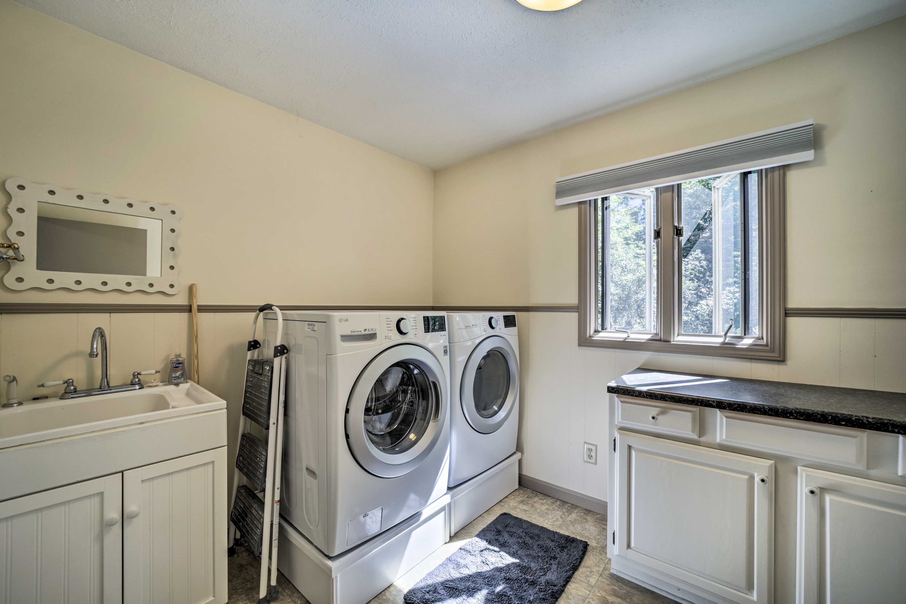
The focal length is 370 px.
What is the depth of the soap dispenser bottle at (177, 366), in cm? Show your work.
Edges: (177, 351), (177, 385)
Physical span ~ 15.8 cm
Apparent span = 385 - 351 = 34 px
Distance = focal length * physical span / apparent span = 370 * 15.8 / 34 = 171.9 cm
